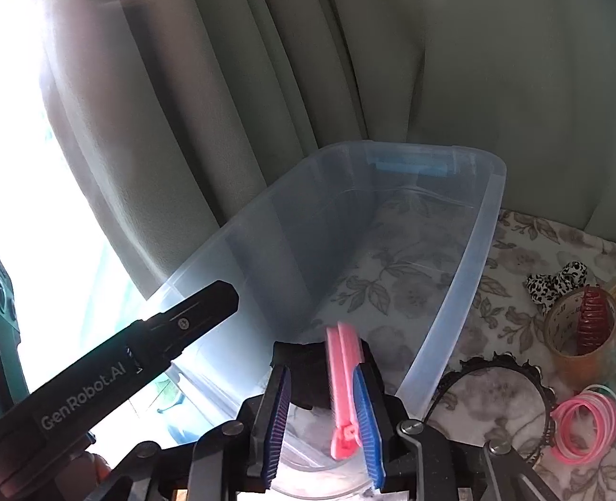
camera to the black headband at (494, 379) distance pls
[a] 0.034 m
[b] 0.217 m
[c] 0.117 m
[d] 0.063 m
[b]
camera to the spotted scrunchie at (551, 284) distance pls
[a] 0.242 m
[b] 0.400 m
[a]
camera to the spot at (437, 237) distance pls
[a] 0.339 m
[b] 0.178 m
[a]
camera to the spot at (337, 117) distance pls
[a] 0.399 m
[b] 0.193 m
[a]
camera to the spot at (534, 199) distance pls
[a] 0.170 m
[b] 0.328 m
[b]
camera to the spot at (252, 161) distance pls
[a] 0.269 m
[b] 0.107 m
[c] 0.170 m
[a]
